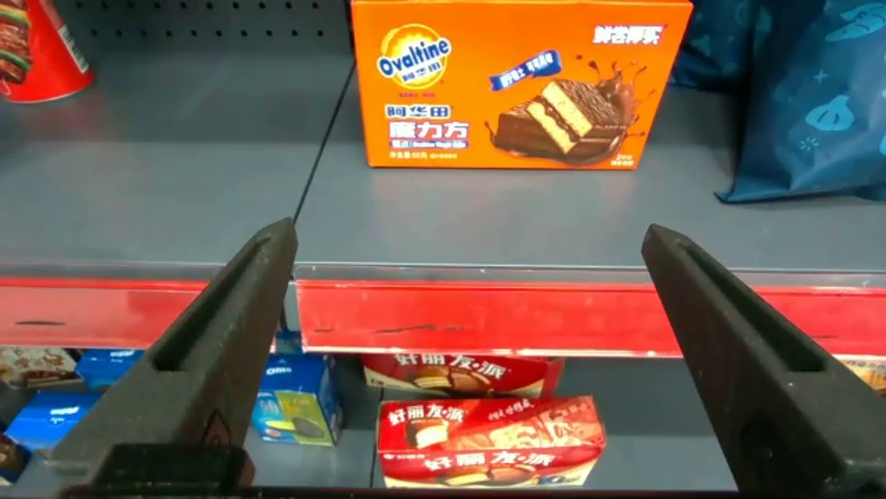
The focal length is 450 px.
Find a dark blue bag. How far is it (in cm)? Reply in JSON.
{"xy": [810, 97], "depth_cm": 24.3}
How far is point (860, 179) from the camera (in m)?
0.245
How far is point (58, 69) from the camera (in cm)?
37.1
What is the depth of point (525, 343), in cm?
24.2
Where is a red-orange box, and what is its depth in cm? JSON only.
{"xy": [492, 437], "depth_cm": 47.2}
